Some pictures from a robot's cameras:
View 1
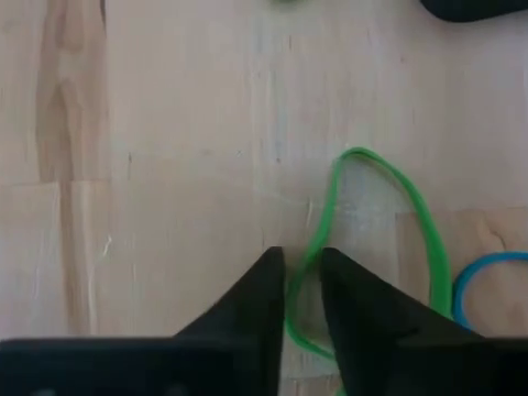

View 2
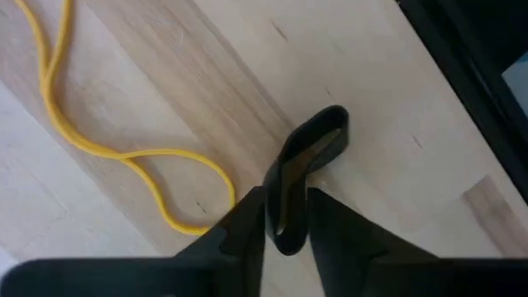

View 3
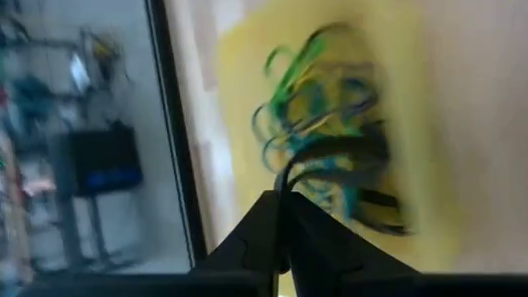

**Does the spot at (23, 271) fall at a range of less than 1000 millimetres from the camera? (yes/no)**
No

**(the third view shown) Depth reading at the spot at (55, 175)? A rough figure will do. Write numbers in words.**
Two thousand four hundred forty-four millimetres

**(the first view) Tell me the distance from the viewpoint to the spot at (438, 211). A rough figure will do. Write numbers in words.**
Ninety-three millimetres

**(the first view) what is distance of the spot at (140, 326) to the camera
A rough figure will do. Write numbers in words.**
Ninety-four millimetres

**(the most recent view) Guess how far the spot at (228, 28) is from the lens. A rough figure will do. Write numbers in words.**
Three hundred twenty-seven millimetres

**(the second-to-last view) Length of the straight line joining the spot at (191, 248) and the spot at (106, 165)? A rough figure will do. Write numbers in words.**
Seventy-two millimetres

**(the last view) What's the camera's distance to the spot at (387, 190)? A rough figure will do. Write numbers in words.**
Two hundred twenty millimetres

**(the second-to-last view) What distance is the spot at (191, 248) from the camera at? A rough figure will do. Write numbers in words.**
Sixty-two millimetres

